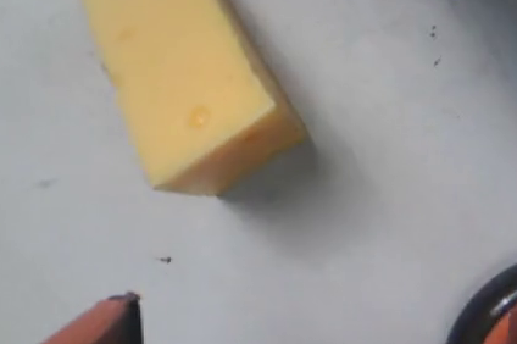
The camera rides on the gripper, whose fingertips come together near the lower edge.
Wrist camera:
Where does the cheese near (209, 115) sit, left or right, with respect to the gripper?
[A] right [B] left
[B]
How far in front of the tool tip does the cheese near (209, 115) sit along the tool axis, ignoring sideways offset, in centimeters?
2.7cm
